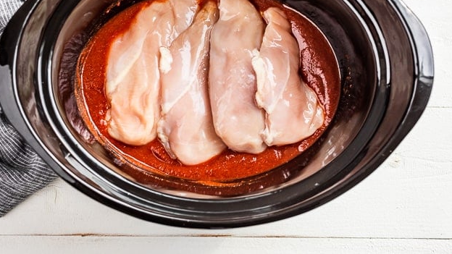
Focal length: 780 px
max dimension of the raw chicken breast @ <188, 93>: 15 cm
